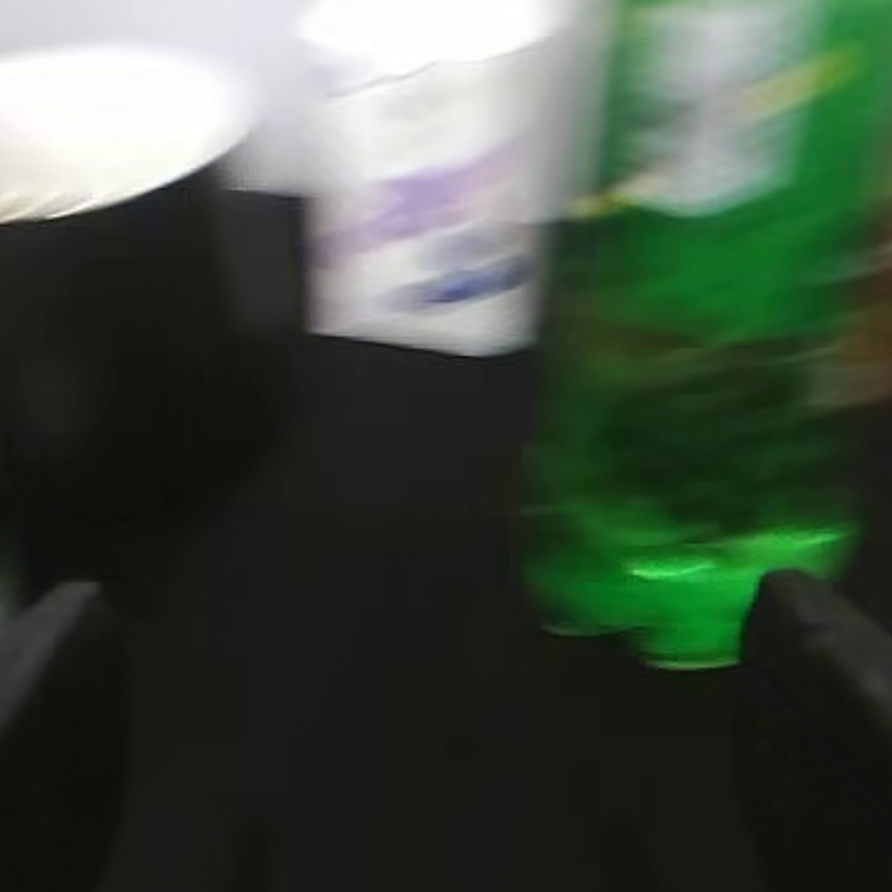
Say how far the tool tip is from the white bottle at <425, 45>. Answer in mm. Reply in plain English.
From the fingertips, the distance to the white bottle at <425, 45> comes to 249mm.

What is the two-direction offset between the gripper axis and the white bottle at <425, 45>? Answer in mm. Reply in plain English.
The in-plane displacement from the gripper axis to the white bottle at <425, 45> amounts to 1mm right and 31mm up.

